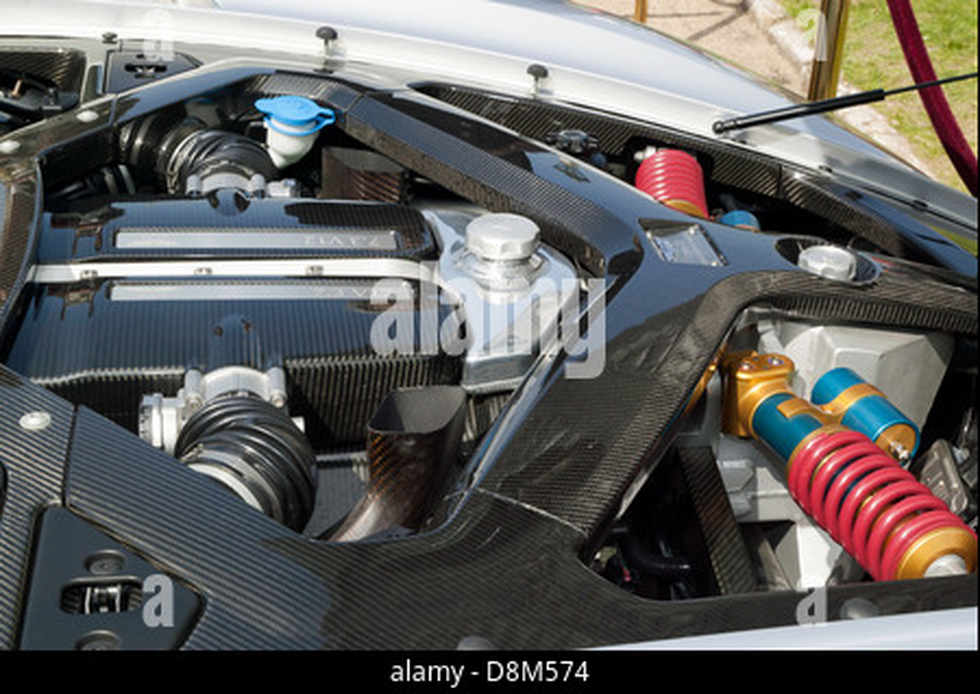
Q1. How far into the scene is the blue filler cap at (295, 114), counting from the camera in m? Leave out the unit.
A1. 2.06

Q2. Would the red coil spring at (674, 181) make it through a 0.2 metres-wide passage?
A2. yes

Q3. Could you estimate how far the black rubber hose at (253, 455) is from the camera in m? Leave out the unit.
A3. 1.59

